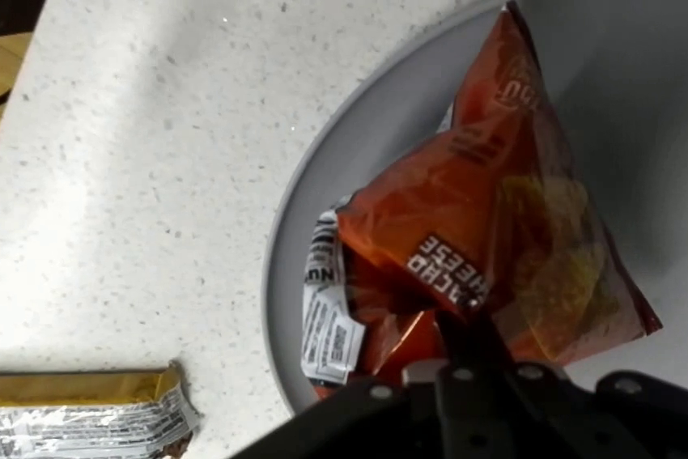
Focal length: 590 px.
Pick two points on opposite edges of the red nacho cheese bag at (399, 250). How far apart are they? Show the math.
Actual size ≈ 8.4 cm
Endpoints: (304, 293), (574, 172)
Size in pixels = √((574 − 304)² + (293 − 172)²) = 296 px
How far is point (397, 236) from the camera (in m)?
0.148
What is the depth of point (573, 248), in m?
0.164
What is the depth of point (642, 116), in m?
0.231
